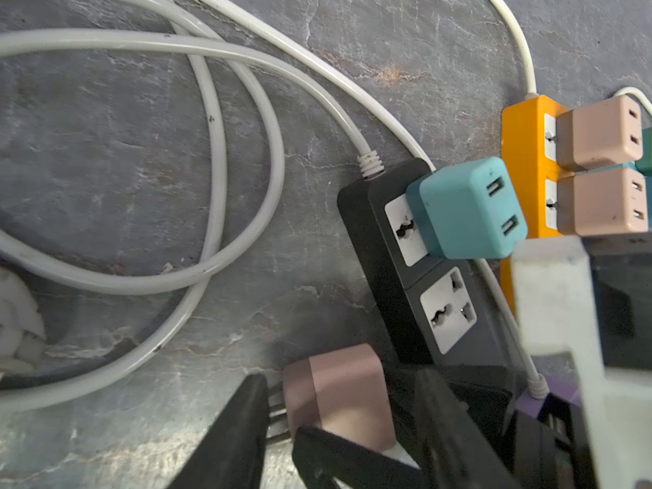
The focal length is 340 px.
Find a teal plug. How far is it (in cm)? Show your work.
Position in the image: (469, 218)
Opposite edges: (420, 232), (517, 197)
Size in pixels = √((517 - 420)² + (232 - 197)²) = 103 px
Physical size ≈ 4.8 cm
Depth = focal length · physical size / size in pixels = 340 · 4.8 / 103 = 15.8 cm
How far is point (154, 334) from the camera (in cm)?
14.3
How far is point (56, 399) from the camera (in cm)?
12.5
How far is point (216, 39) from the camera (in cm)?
16.3
